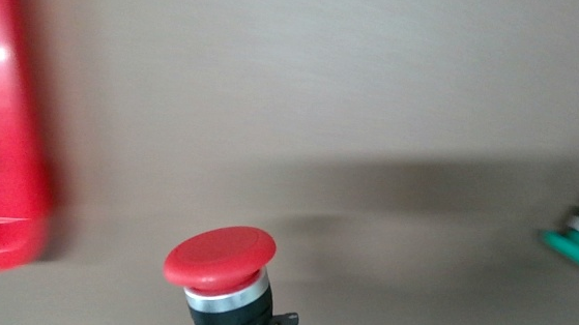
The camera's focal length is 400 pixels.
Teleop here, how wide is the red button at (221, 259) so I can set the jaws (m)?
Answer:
0.038 m.
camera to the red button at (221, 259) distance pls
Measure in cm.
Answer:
13.2 cm.
